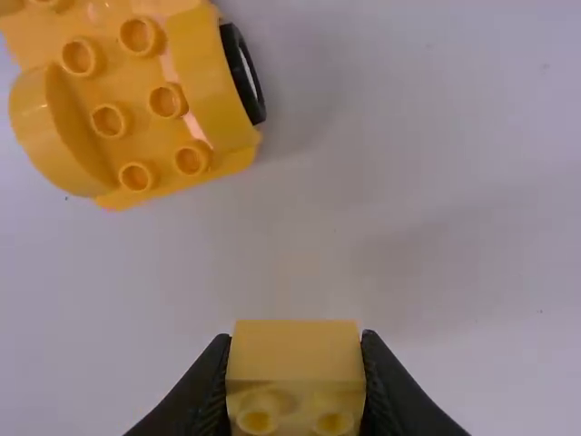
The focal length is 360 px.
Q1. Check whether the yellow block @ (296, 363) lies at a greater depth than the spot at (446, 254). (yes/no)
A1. No.

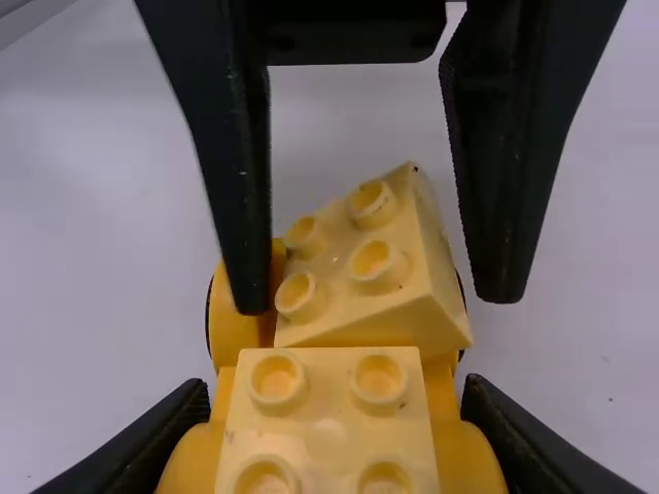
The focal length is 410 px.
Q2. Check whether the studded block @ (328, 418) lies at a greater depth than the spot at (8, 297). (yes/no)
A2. No.

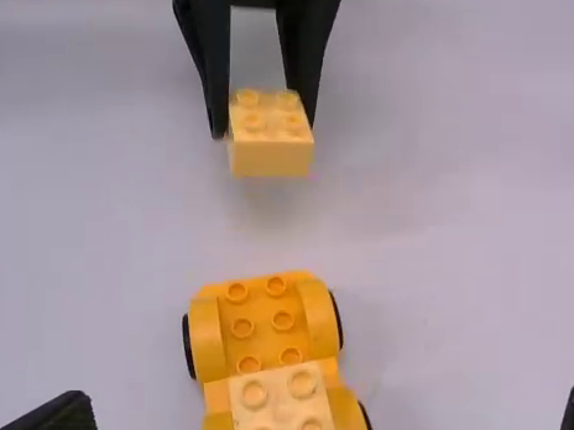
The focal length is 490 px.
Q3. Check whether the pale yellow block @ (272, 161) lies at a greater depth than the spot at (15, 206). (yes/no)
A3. No.

